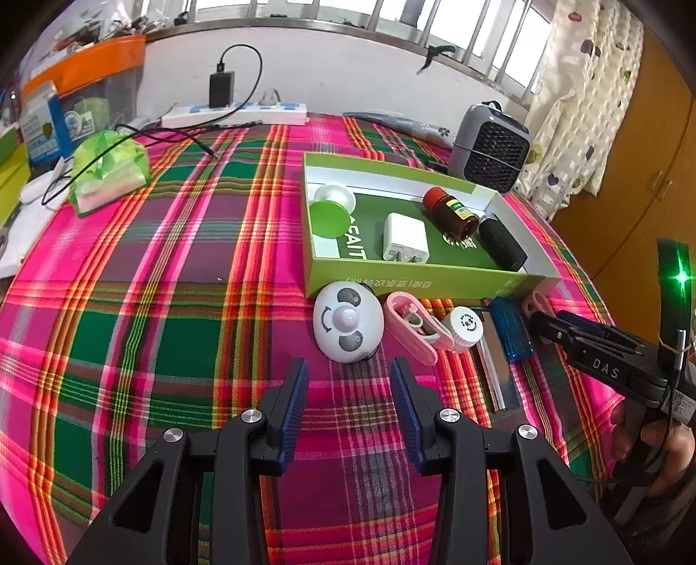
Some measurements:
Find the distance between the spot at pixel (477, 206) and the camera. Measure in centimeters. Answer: Maybe 29.7 centimeters.
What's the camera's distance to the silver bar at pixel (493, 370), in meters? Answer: About 0.154 meters.
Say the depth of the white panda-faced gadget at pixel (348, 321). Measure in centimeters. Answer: It's about 13.6 centimeters away.
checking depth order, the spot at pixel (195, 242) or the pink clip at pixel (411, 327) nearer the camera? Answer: The pink clip at pixel (411, 327) is nearer the lens.
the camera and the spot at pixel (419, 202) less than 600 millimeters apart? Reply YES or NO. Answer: YES
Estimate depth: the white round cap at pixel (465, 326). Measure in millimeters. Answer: Depth: 156 millimeters.
